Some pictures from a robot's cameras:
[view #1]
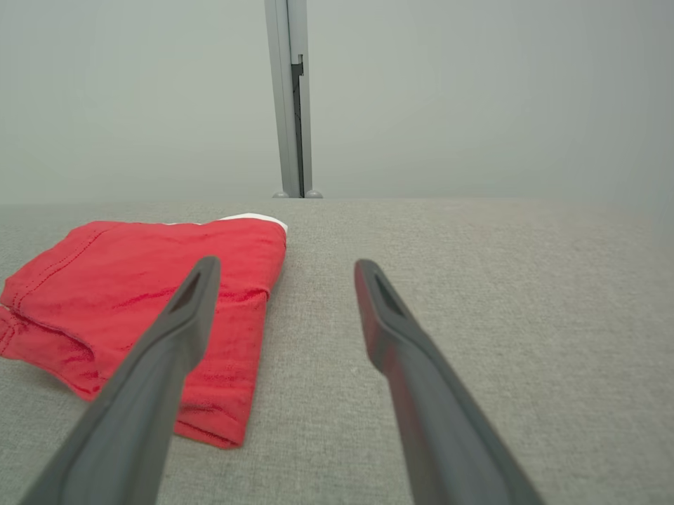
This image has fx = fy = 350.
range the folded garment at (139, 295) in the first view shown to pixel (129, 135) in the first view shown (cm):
63.0
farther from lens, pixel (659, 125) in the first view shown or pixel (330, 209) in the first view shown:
pixel (659, 125) in the first view shown
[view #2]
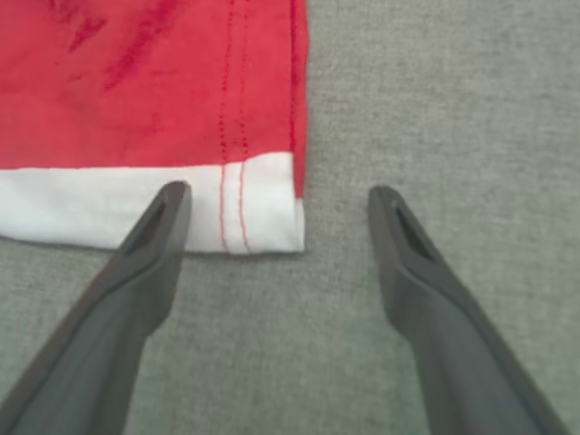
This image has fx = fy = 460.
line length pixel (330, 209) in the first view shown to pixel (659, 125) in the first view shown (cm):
62.1
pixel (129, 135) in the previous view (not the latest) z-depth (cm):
66.3
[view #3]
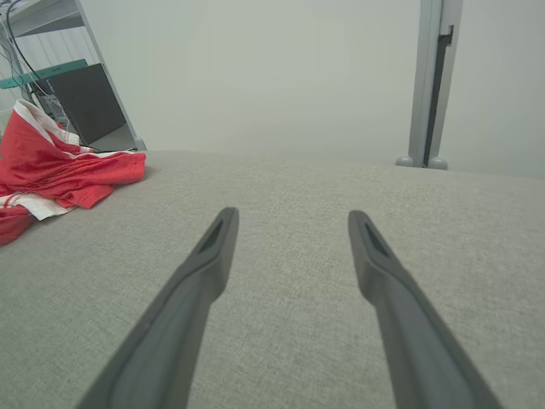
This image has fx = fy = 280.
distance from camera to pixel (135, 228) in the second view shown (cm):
8.9
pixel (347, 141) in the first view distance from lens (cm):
66.6
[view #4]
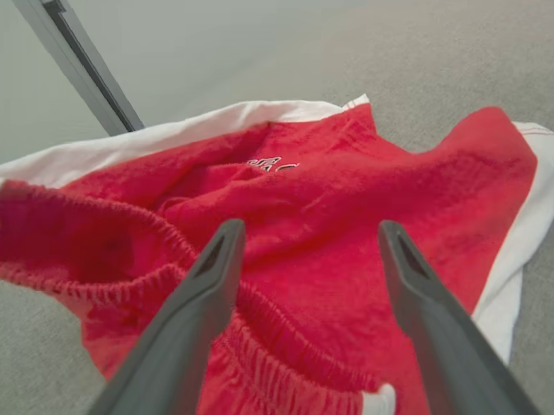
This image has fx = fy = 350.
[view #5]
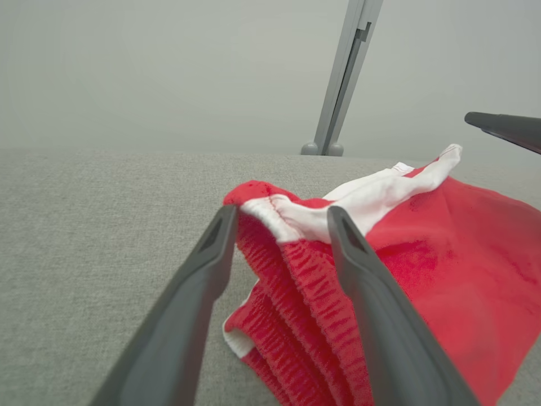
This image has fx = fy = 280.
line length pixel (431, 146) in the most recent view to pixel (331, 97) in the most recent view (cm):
33.0
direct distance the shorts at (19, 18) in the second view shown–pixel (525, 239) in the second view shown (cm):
16.7
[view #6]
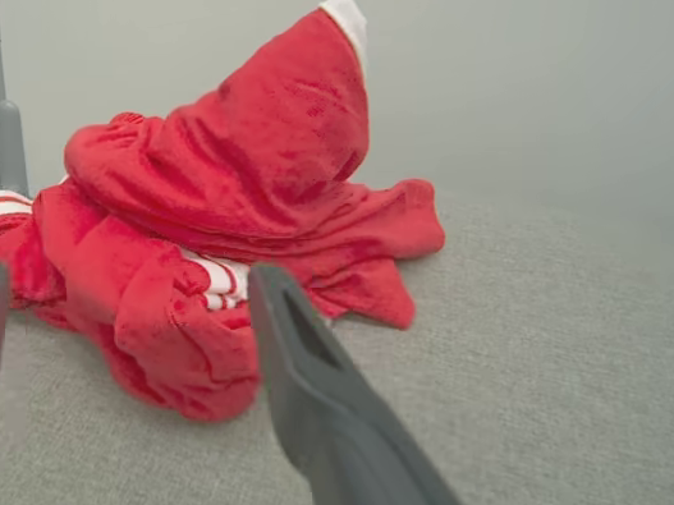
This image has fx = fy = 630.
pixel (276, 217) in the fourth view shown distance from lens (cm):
19.1
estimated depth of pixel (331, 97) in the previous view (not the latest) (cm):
58.4
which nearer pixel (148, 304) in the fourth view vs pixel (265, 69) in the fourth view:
pixel (148, 304) in the fourth view
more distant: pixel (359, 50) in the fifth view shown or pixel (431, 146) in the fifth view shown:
pixel (431, 146) in the fifth view shown
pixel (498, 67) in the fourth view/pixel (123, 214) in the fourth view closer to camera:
pixel (123, 214) in the fourth view
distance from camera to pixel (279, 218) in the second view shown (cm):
10.3
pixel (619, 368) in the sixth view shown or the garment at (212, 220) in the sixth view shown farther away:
pixel (619, 368) in the sixth view shown
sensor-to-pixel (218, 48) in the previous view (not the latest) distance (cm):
49.4
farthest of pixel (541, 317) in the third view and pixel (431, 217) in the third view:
pixel (431, 217) in the third view
